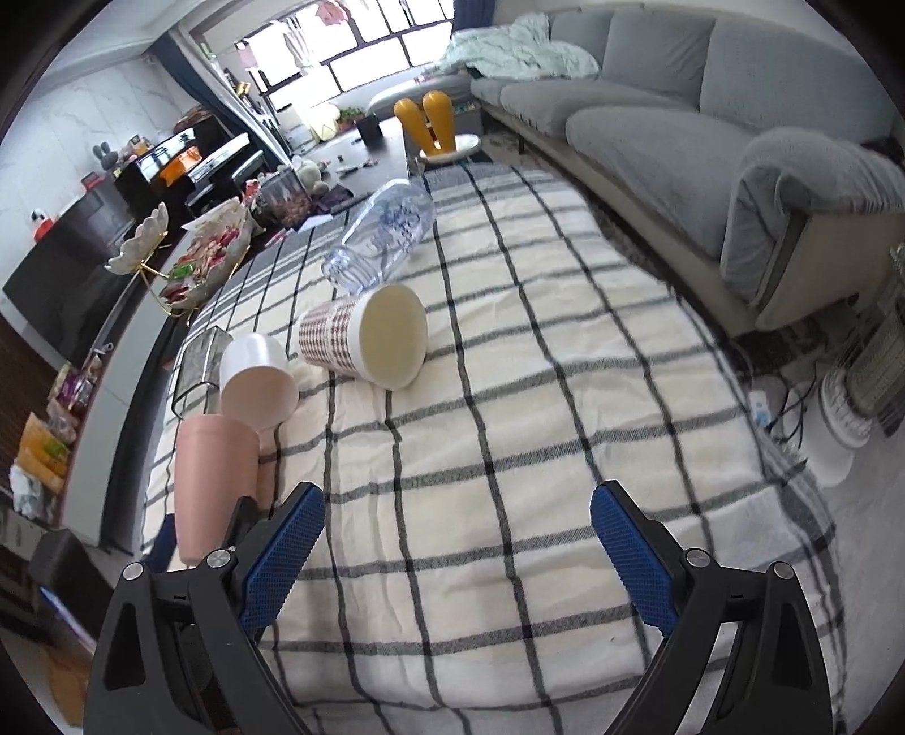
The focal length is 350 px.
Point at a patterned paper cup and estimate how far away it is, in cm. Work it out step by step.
Position in the image: (372, 335)
Edge pixels: (351, 296), (377, 385)
Size in the image = sqrt((377 - 351)**2 + (385 - 296)**2) = 93 px
Physical size ~ 6.2 cm
Distance from the camera = focal length * physical size / size in the image = 350 * 6.2 / 93 = 23.3 cm
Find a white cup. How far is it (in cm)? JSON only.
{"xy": [259, 391], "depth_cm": 24.1}
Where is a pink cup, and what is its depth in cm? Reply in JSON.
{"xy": [218, 450], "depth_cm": 19.9}
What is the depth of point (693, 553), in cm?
6.5
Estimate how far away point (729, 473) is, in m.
0.155
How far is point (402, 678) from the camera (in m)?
0.145
